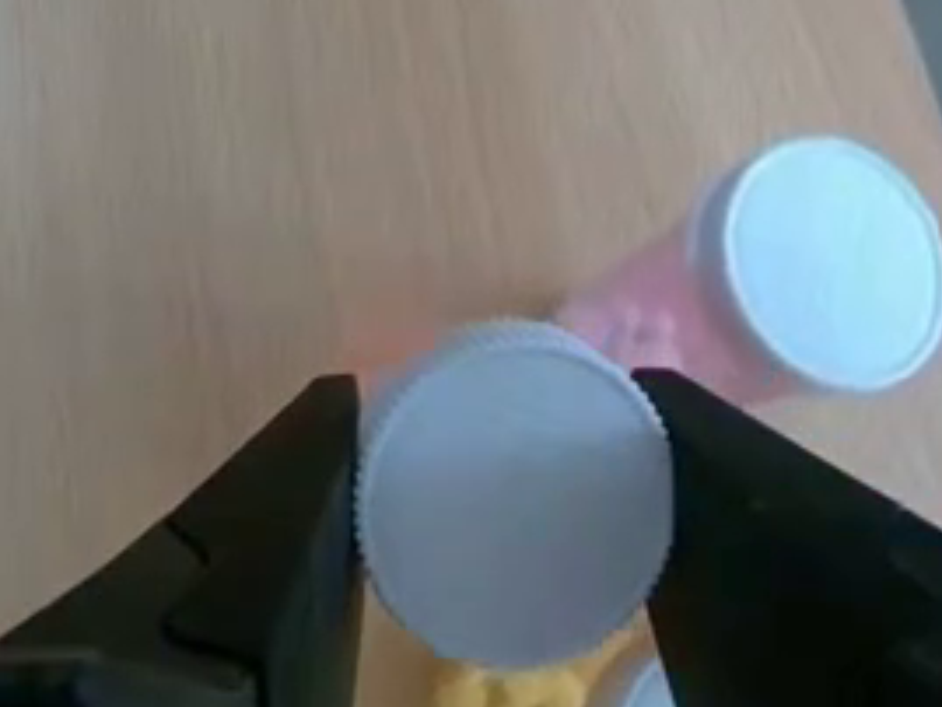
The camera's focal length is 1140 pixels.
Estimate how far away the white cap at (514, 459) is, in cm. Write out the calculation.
Actual size ~ 2.7 cm
Endpoints: (514, 323), (514, 666)
Size in pixels = 666 - 323 = 343 px
Depth = focal length * actual size / size in pixels = 1140 * 2.7 / 343 = 9.0 cm
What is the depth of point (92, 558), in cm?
14.2
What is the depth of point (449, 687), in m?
0.145
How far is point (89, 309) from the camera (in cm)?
15.0
